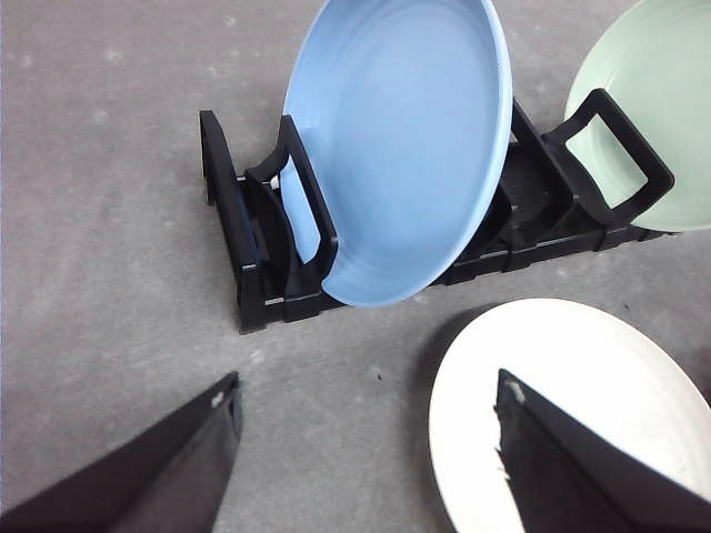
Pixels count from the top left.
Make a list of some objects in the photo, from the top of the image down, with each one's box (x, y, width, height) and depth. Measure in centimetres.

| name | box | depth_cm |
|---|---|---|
| light blue plate | [281, 0, 231, 306] | 31.0 |
| light green plate | [565, 0, 146, 232] | 42.9 |
| black dish rack | [200, 89, 474, 243] | 39.5 |
| white plate | [429, 300, 282, 233] | 36.8 |

